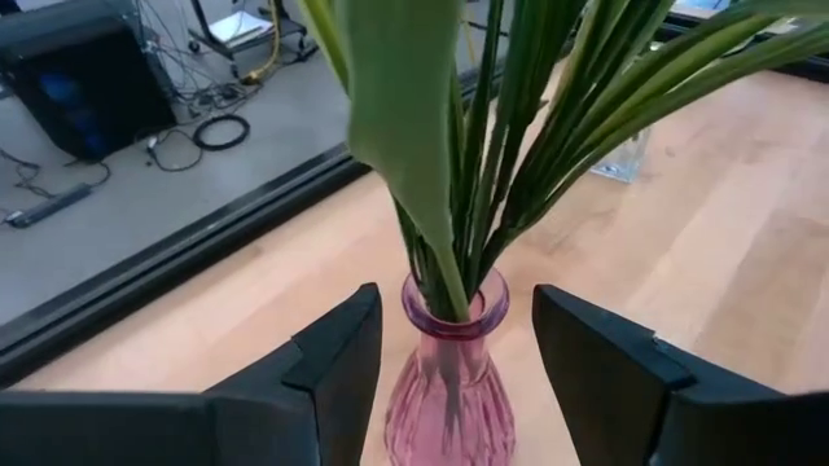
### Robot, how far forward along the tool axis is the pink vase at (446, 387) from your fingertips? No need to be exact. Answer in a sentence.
Looking down the gripper's axis, the fingertips are behind the pink vase at (446, 387) by 4 centimeters.

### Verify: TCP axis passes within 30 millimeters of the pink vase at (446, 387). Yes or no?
no

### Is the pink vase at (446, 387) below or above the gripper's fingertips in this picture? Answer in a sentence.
In the picture, the pink vase at (446, 387) is below the gripper's fingertips.

